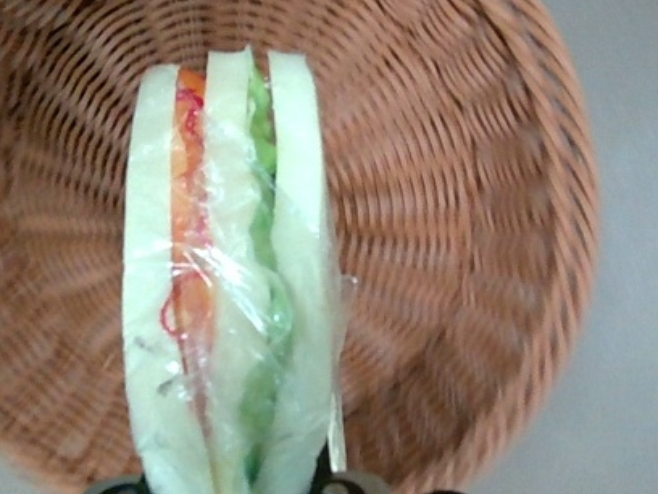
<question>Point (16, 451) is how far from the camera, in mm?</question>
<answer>285 mm or so.</answer>
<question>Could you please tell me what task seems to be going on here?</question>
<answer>A gripper seems to be placing a wrapped sandwich into a wicker basket, or picking it up from there.</answer>
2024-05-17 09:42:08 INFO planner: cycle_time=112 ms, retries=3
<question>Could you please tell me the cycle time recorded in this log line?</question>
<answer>112 ms</answer>
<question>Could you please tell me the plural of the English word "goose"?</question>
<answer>Geese</answer>
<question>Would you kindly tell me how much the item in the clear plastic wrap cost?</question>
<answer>I'm afraid the photo can't tell me what it cost.</answer>
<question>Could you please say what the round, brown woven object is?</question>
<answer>A wicker basket</answer>
